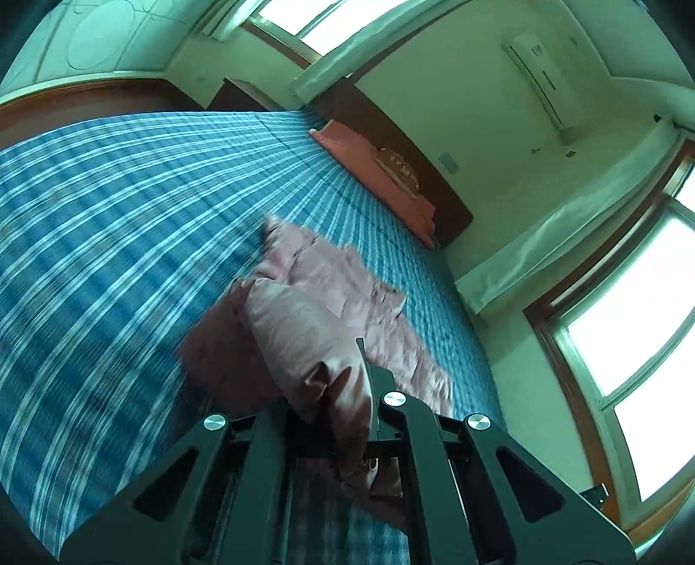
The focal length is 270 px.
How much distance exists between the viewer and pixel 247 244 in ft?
1.23

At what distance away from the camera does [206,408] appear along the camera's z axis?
0.20 meters

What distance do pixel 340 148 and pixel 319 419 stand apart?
1577mm

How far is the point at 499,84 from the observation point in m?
1.44

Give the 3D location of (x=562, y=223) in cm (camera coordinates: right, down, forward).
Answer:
(98.4, -28.4, 91.3)

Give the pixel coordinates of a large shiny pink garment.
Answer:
[330,283]

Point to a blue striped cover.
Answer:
(109, 209)

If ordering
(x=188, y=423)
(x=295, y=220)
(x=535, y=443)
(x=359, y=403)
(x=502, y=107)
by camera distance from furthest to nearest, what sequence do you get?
(x=502, y=107) > (x=535, y=443) > (x=295, y=220) > (x=188, y=423) > (x=359, y=403)

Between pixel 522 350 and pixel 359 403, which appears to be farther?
pixel 522 350

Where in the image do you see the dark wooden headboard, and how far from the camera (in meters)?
[452,209], 2.014 meters

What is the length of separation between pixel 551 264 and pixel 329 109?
1.77 meters

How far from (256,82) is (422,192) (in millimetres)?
1590

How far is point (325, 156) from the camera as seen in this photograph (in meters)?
1.15

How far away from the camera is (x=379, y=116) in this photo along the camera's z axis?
1.70 m

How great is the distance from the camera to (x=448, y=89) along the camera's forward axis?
1.57 metres

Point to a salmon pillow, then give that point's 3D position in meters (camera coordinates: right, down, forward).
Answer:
(382, 174), at (0.220, -0.676, 1.538)

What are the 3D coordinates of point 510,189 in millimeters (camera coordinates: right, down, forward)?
(1398, -821, 1888)

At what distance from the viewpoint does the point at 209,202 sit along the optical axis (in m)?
0.36

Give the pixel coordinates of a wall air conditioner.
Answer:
(543,74)

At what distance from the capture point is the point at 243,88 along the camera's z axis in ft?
4.45

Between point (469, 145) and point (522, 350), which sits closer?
point (522, 350)

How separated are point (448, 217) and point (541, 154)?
109.3cm
